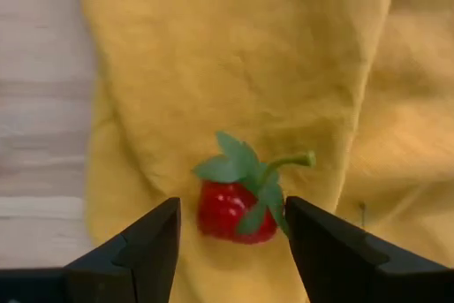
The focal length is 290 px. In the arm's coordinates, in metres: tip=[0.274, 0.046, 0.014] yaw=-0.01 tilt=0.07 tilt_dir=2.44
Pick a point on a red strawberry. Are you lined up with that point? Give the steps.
Red strawberry: at (227, 210)
Spot straight below the gripper: (236, 208)
Offset right in the image: about -0.004 m
Offset up in the image: about 0.003 m
Image right, in the arm's axes = (cos(yaw), sin(yaw)) = (cos(-0.01), sin(-0.01)) = (1.000, -0.010)
Image up, in the arm's axes = (-sin(yaw), cos(yaw)) = (0.010, 1.000)
Move = offset right * image right + offset up * image up = -0.004 * (1.000, -0.010) + 0.003 * (0.010, 1.000) = (-0.004, 0.003) m
Target = tip + move = (0.274, 0.046) + (-0.004, 0.003) = (0.270, 0.049) m
Distance to move = sqrt((-0.004)^2 + 0.003^2) = 0.005 m
Lined up (within 0.02 m)? 0.005 < 0.02, so yes
